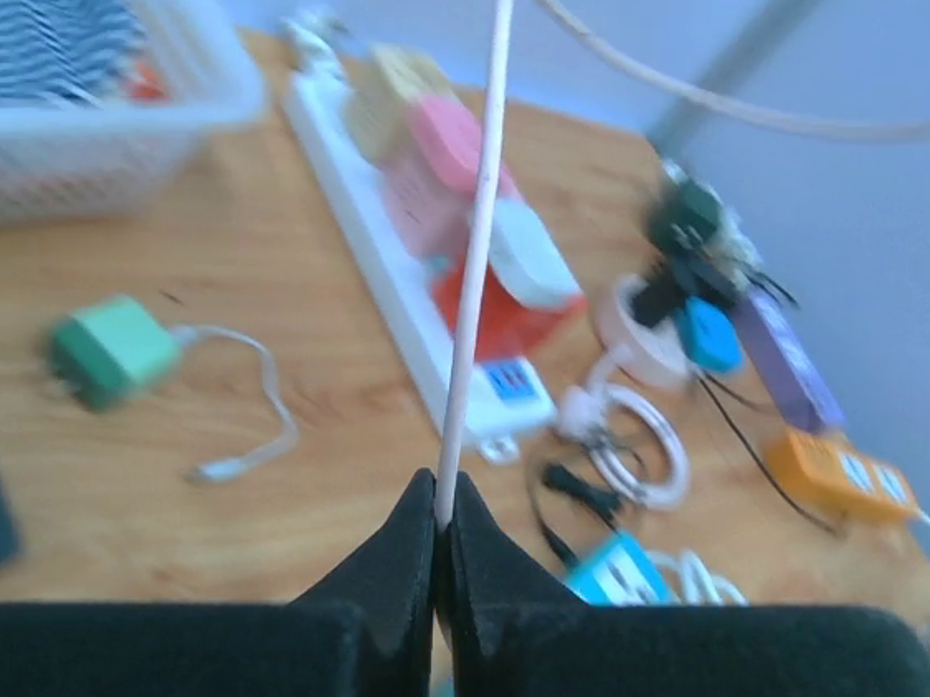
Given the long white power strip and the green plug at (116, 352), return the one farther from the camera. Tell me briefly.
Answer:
The long white power strip sits farther back.
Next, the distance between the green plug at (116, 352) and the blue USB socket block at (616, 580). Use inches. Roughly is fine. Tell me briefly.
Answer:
11 inches
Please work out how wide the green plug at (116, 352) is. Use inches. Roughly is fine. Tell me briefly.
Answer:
Around 2 inches, I'd say.
